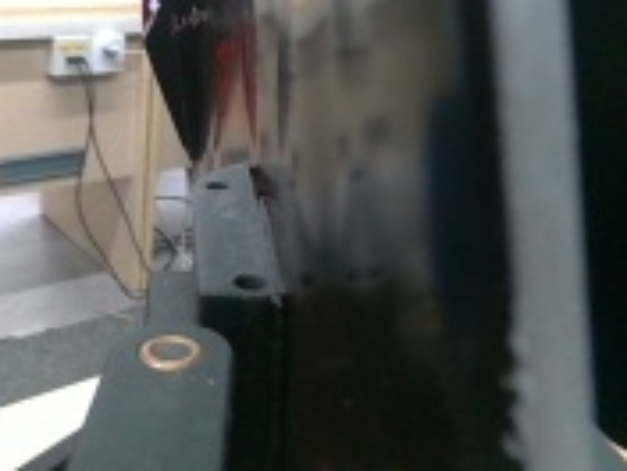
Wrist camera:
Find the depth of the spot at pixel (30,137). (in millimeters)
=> 1608 millimeters.
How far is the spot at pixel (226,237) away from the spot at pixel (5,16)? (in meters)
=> Roughly 1.567 meters in a straight line.
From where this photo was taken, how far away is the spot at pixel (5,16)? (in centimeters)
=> Roughly 147.1 centimeters from the viewpoint.
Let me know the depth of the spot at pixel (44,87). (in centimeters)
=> Roughly 158.0 centimeters.
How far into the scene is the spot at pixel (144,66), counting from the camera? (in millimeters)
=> Roughly 1729 millimeters.
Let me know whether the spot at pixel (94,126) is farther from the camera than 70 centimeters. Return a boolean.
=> true
